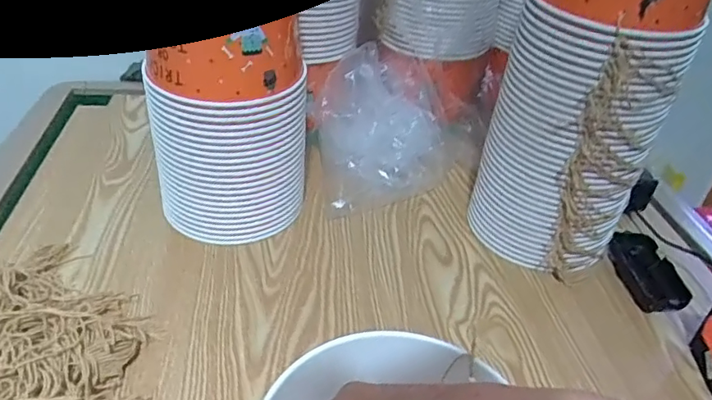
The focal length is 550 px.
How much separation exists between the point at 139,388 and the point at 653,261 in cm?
56.6

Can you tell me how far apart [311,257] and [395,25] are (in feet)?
1.11

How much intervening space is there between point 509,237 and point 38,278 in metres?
0.50

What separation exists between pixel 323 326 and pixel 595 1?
38.2 cm

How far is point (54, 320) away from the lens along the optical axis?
46.2cm

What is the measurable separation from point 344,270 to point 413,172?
185 mm

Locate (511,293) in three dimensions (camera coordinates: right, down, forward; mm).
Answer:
(169, 101, 601)

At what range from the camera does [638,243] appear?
0.66 m

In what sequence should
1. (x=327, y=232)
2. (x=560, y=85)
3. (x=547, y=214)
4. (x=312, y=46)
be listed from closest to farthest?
(x=560, y=85), (x=547, y=214), (x=327, y=232), (x=312, y=46)

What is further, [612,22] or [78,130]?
[78,130]

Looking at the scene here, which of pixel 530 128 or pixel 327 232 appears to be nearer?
pixel 530 128

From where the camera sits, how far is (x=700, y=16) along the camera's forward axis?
48.9cm

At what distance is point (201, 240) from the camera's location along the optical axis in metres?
0.61

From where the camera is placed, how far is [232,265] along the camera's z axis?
59.0 cm

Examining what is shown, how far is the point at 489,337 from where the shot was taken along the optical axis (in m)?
0.55

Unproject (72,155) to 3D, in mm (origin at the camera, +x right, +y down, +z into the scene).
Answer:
(-372, -59, 725)

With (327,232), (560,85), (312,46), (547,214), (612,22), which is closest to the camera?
(612,22)

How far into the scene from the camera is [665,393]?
51.9cm

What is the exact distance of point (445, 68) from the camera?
78.1cm

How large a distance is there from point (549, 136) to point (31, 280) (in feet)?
1.69

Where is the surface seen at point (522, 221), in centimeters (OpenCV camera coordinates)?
(18.6, 2.4, 61.8)

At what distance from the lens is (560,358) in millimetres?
539

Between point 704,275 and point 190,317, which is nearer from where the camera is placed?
point 190,317
